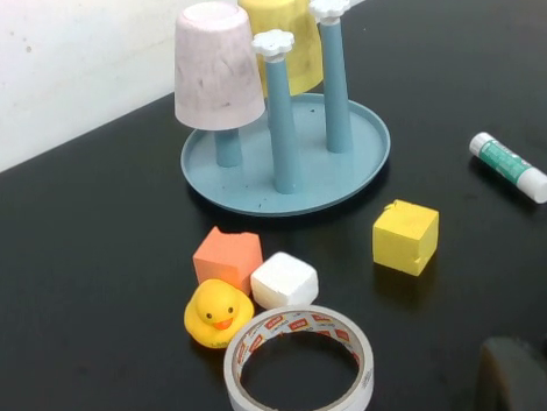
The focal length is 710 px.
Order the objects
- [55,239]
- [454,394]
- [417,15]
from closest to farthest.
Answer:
[454,394], [55,239], [417,15]

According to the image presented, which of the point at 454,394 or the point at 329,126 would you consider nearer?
the point at 454,394

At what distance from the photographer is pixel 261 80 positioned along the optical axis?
60.2cm

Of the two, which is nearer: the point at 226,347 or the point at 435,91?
the point at 226,347

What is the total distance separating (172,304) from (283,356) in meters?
0.100

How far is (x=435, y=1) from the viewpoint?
927 millimetres

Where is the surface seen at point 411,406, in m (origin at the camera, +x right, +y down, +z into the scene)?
(0.083, 0.121, 0.427)

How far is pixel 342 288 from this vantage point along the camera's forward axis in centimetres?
51.5

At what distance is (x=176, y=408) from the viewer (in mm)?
441

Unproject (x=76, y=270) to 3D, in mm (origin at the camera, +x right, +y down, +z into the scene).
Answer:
(-156, 52, 559)

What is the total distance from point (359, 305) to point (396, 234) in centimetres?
5.7

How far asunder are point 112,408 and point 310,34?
35.0 centimetres

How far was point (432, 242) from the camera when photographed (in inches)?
20.52

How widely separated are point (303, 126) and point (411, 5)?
0.324m

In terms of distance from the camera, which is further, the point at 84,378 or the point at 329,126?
the point at 329,126

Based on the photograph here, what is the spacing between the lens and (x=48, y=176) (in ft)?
2.218

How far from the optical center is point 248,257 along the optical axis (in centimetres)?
50.0

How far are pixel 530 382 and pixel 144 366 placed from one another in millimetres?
403

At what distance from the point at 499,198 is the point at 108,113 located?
1.351 ft

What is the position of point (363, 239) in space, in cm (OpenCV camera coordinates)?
(7.1, 2.7, 55.7)

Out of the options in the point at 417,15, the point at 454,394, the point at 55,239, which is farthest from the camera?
the point at 417,15

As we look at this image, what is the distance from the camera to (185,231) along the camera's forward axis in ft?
1.926

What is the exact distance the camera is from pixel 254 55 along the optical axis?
578 mm
